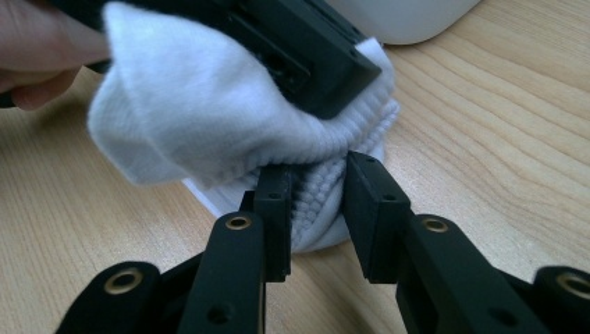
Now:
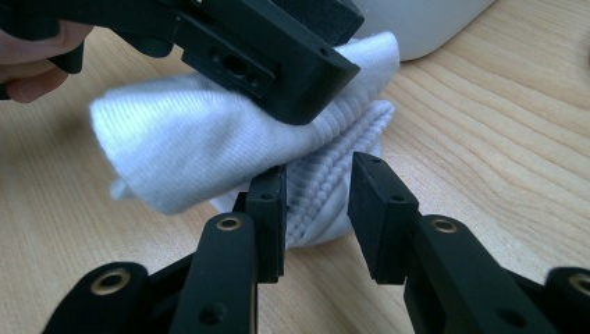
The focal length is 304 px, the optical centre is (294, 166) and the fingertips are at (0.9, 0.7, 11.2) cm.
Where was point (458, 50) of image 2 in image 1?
[464, 34]
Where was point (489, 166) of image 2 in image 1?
[497, 158]
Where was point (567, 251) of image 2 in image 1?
[583, 251]
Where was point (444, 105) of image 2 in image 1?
[449, 92]
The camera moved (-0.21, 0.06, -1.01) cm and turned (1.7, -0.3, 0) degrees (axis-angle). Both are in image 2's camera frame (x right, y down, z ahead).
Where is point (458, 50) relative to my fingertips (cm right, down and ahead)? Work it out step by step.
Same point in image 1: (464, 34)
Lens distortion: small
With the camera's turn undone = (464, 34) rotated by (-1.7, 0.3, 0) degrees = (464, 44)
Parallax in x = 464 - 458 = 6 px, too small to triangulate
Estimated depth ≈ 16.1 cm
Right of the camera = (x - centre x) * depth / focal length = (458 - 294) * 16.1 / 304 = 8.7 cm
Down from the camera = (y - centre y) * depth / focal length = (50 - 166) * 16.1 / 304 = -6.1 cm
Offset = (right, down, depth) - fingertips = (8.7, -6.1, 16.1) - (0.9, 0.7, 11.2) = (7.8, -6.8, 4.9) cm
Between the fingers? no
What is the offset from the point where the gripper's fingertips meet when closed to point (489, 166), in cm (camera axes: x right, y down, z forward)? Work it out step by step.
Same point in image 1: (497, 158)
Lens distortion: small, but the parallax is too slight for a reliable depth
Estimated depth ≈ 12.7 cm
Right of the camera = (x - centre x) * depth / focal length = (489 - 294) * 12.7 / 304 = 8.1 cm
Down from the camera = (y - centre y) * depth / focal length = (166 - 166) * 12.7 / 304 = 0.0 cm
Offset = (right, down, depth) - fingertips = (8.1, 0.0, 12.7) - (0.9, 0.7, 11.2) = (7.2, -0.7, 1.5) cm
Between the fingers? no
